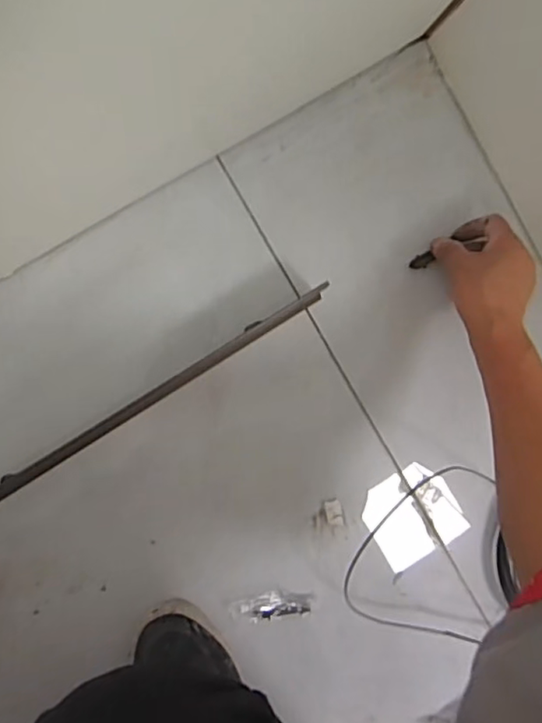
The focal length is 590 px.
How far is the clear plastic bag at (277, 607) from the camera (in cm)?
59.4
